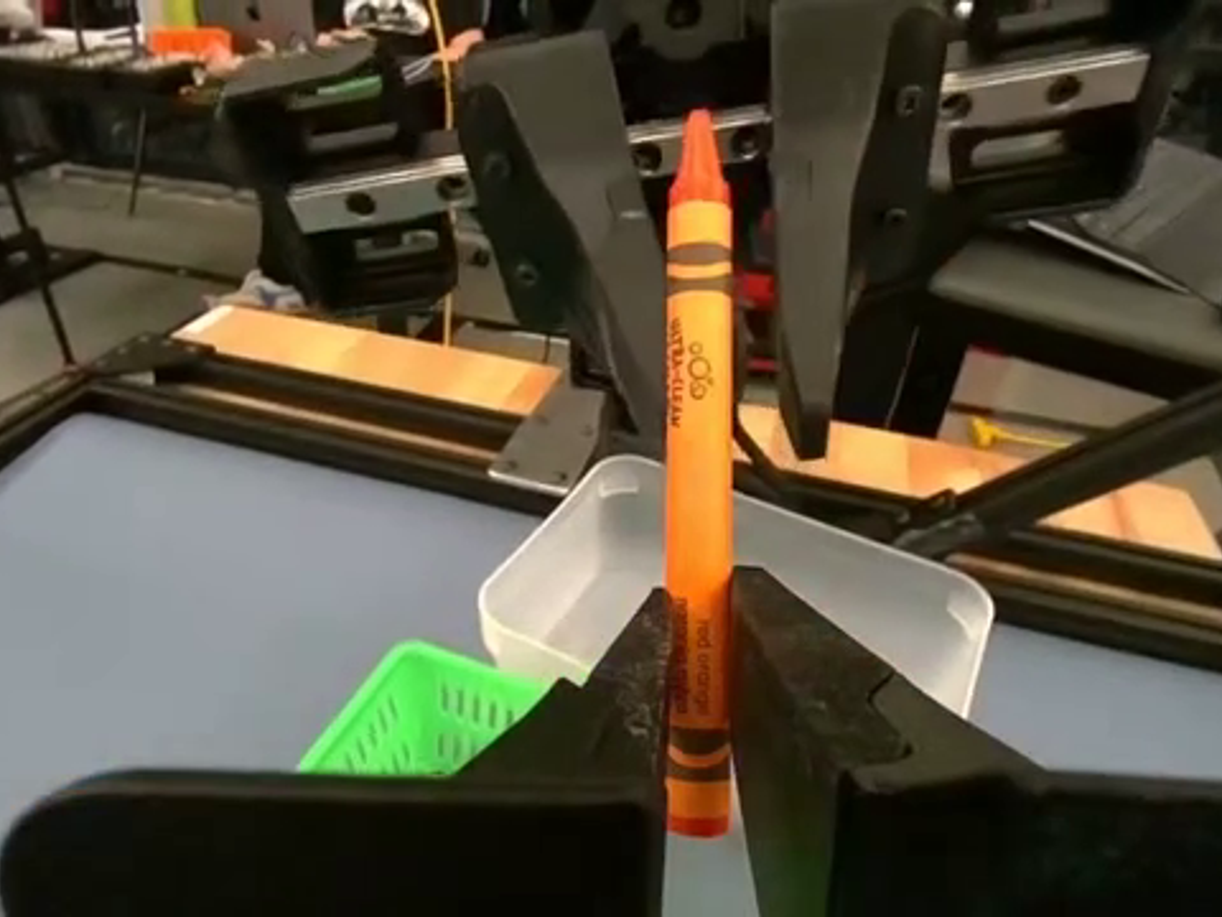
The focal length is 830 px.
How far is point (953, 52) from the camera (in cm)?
16.2
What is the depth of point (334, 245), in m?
0.19
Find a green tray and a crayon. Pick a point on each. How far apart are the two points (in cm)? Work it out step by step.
Green tray: at (436, 704), depth ≈ 32.0 cm
Crayon: at (701, 212), depth ≈ 10.4 cm
Gap in the image plane ≈ 14.4 cm
Depth gap = 32.0 - 10.4 = 21.6 cm
Total distance = √(gap in the image plane² + depth gap²) = √(14.4² + 21.6²) = 26.0 cm
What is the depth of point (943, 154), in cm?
17.6
